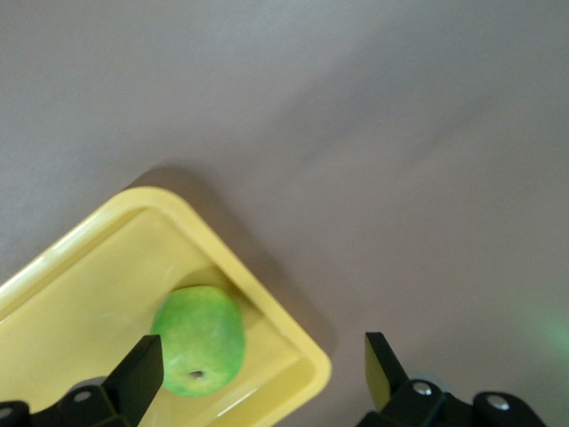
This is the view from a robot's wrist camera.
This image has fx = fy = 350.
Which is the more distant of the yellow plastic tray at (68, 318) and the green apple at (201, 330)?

The yellow plastic tray.

